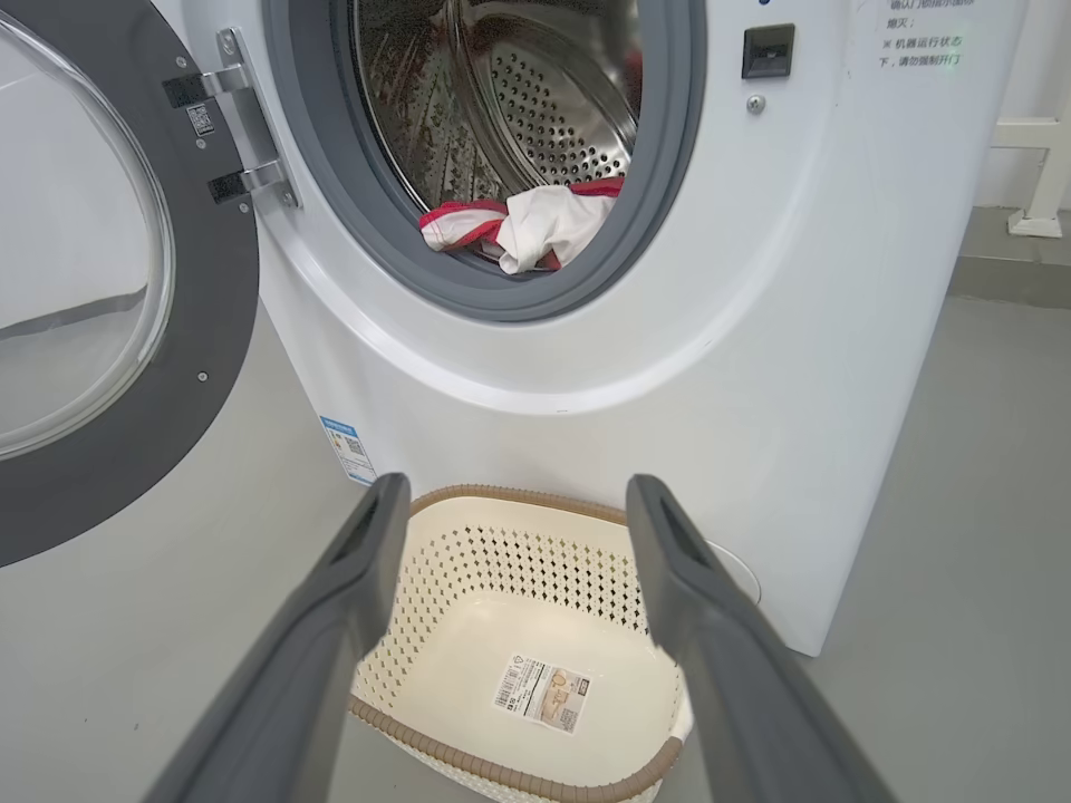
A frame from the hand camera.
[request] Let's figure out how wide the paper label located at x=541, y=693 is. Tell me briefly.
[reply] Around 5.3 centimetres, I'd say.
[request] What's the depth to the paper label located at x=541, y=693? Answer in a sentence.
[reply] It's 52.7 centimetres away.
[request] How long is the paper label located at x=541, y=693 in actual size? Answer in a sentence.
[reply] It measures roughly 8.3 centimetres.
